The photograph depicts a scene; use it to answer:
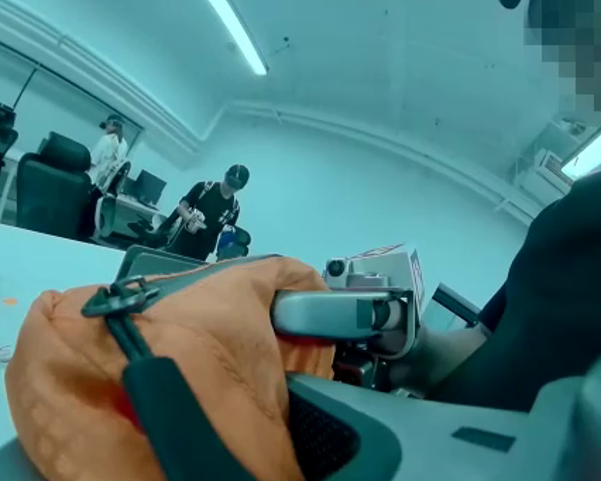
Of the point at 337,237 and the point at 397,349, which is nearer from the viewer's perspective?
the point at 397,349

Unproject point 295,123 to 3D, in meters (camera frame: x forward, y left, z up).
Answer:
(2.829, 0.024, 1.617)

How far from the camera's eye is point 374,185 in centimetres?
247.8

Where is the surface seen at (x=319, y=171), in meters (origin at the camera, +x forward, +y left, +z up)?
(2.626, -0.244, 0.845)

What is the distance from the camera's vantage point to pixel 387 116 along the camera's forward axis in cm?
242.3

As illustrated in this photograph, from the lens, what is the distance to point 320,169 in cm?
262.6

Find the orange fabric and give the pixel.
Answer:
[226,387]

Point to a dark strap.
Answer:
(192, 450)

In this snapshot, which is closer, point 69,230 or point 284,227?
point 69,230

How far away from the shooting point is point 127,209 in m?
2.200

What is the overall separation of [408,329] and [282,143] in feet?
9.802

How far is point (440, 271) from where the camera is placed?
2.167m

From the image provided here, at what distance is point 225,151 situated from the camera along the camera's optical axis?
295.4cm

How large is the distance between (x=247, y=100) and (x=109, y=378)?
3609mm

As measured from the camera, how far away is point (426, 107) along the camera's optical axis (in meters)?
2.081

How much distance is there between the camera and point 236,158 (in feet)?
9.470

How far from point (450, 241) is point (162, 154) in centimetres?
401.7

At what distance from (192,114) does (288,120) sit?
4.543 feet

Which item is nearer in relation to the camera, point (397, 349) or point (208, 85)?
point (397, 349)
